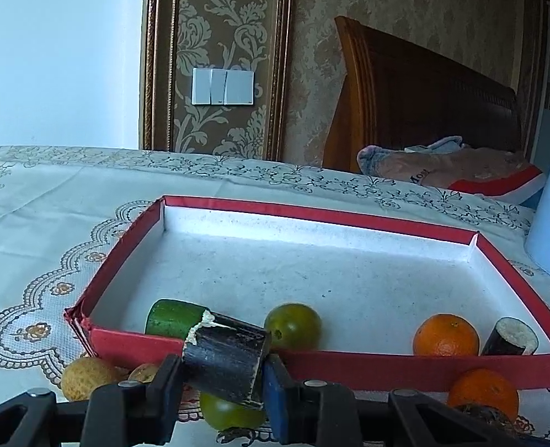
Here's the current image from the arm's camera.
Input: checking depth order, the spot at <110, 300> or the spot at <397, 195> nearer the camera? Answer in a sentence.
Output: The spot at <110, 300> is closest.
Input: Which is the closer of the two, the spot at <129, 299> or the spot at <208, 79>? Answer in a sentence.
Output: The spot at <129, 299> sits closer.
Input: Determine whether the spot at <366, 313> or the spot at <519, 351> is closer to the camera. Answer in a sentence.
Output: The spot at <519, 351> is nearer.
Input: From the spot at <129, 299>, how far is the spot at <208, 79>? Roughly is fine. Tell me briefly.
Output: Approximately 79 centimetres.
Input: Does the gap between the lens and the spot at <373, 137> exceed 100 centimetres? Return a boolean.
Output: True
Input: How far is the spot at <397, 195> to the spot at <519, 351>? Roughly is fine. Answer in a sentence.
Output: My estimate is 40 centimetres.
